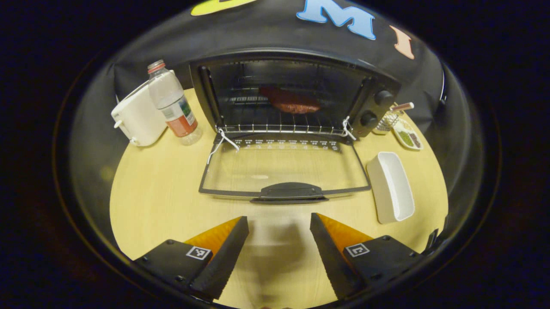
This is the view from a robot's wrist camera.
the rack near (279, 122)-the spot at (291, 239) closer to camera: spot at (291, 239)
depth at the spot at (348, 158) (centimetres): 24.9
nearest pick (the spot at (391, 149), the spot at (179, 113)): spot at (179, 113)
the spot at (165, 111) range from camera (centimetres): 16.8
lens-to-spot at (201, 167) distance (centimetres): 23.3
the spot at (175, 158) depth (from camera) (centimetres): 23.9
